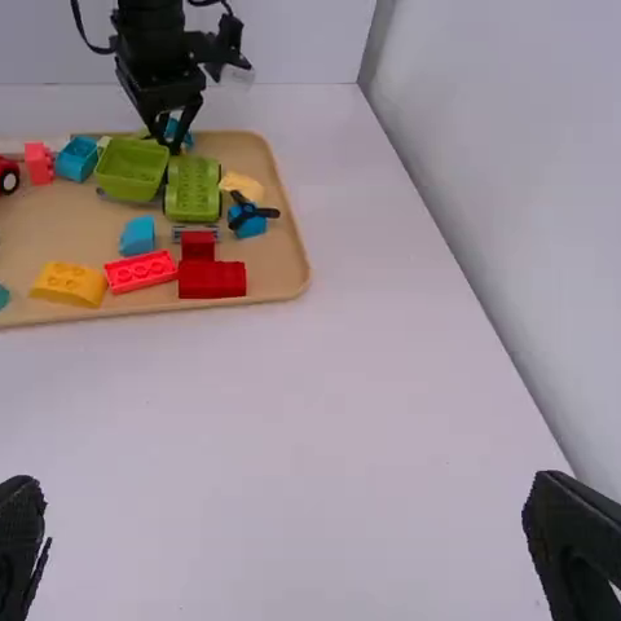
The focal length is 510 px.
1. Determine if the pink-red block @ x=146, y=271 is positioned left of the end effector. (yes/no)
Yes.
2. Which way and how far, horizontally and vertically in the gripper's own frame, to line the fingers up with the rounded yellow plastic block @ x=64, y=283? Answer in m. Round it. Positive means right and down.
[-0.20, 0.10]
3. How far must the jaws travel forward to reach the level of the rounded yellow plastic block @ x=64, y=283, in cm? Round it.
35
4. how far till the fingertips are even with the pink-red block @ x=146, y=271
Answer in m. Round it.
0.38
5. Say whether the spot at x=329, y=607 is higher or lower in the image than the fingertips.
Lower.
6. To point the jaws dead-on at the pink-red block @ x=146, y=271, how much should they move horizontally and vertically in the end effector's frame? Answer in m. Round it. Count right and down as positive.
[-0.13, 0.10]
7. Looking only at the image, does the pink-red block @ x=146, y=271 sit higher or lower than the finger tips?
Higher.
